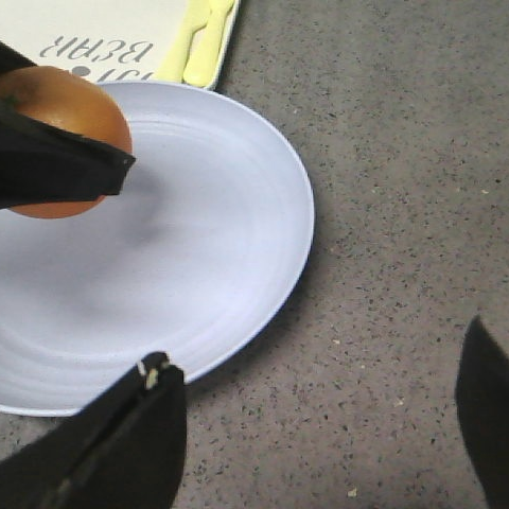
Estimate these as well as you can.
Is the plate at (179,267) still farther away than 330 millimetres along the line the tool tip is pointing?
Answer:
no
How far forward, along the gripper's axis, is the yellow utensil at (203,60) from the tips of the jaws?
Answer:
325 millimetres
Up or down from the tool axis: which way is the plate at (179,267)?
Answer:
down
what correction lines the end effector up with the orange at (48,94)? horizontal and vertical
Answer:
118 millimetres left; 50 millimetres up
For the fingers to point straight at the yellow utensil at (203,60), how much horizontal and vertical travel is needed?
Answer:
85 millimetres left; 60 millimetres up
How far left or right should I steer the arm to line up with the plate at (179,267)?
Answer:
76 millimetres left
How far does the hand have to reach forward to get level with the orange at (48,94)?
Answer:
141 millimetres
